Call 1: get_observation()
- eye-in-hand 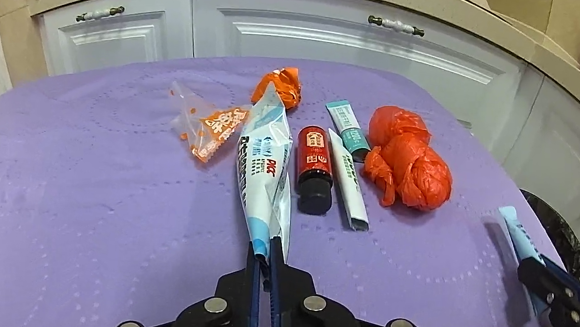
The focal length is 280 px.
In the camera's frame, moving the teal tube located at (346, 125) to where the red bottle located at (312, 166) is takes 1.6 in to the left, 1.6 in down and 2.3 in back.
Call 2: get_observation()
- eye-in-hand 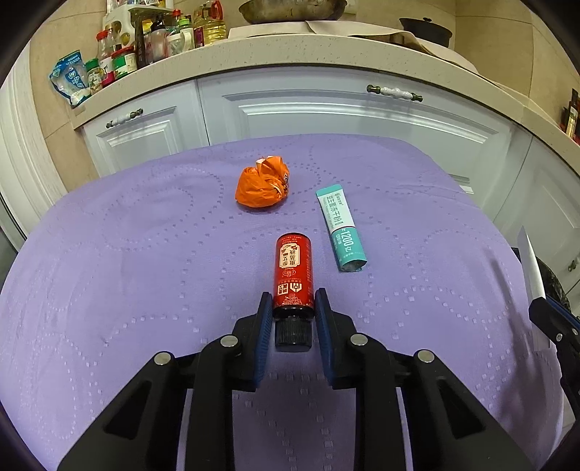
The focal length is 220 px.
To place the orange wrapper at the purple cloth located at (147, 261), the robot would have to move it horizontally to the left in the image.
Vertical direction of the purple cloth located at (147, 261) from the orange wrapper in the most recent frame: down
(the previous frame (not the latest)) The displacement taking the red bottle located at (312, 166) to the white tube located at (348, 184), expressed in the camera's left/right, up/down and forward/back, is 0.9 in to the right, 0.5 in down and 0.1 in back.
